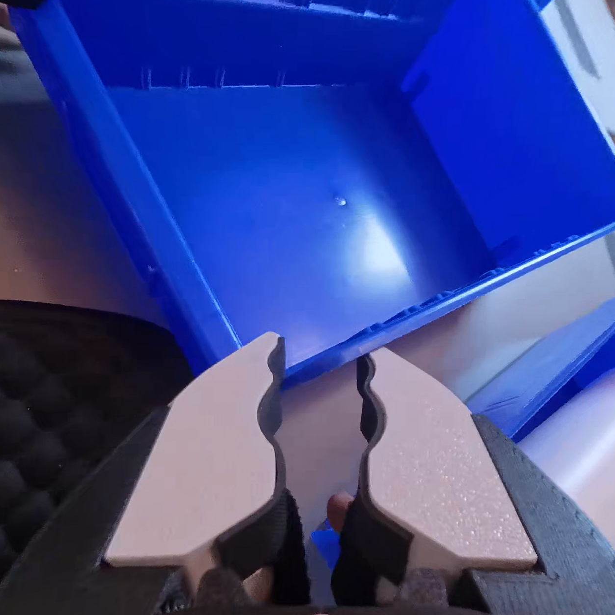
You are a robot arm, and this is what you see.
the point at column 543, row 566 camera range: 5.6 cm
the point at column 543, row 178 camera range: 30.0 cm
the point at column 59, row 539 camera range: 6.2 cm
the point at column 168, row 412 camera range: 9.1 cm
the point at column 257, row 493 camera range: 7.0 cm
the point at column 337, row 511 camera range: 17.5 cm
